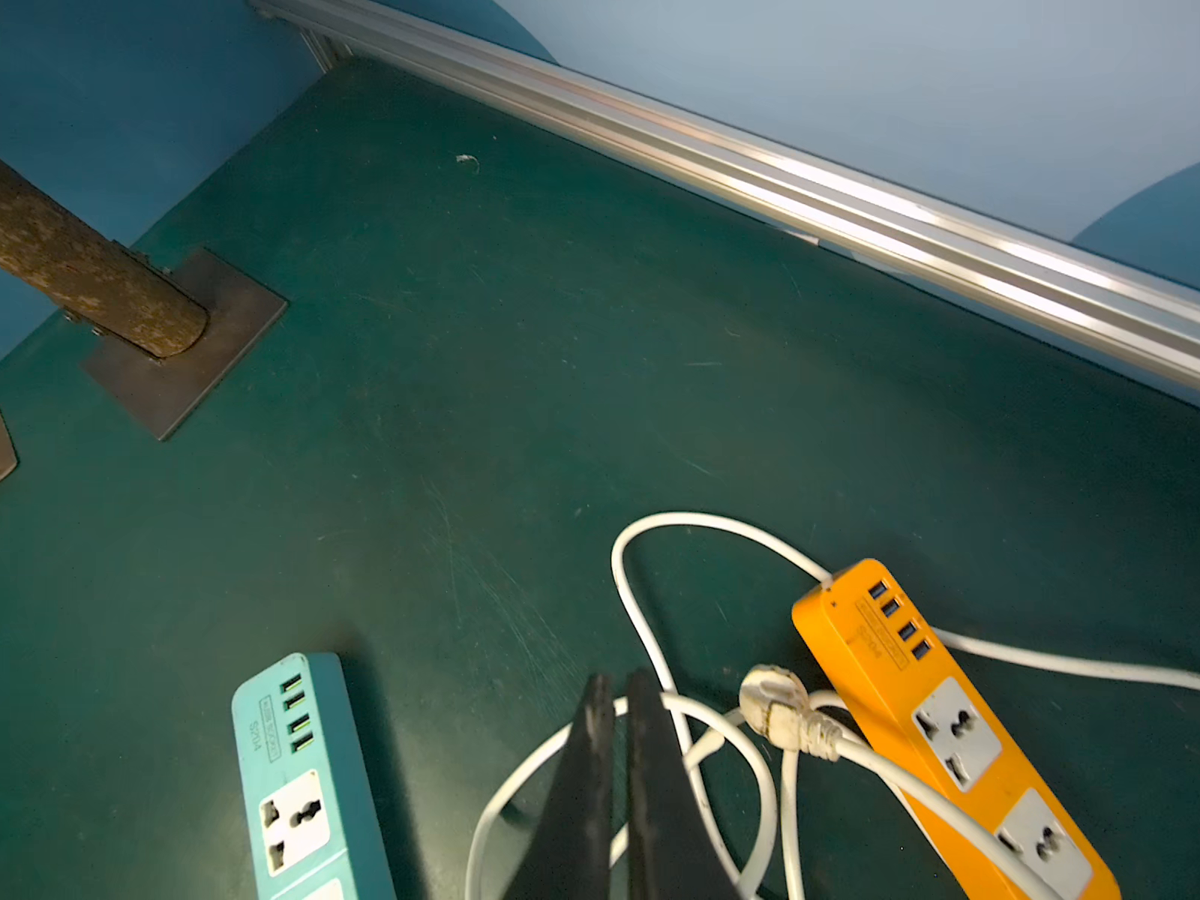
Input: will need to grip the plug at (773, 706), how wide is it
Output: I'd put it at 0.029 m.
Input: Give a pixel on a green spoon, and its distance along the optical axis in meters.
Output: The camera can't see the green spoon from here.
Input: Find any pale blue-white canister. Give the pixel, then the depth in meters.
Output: I can't find the pale blue-white canister in this picture.
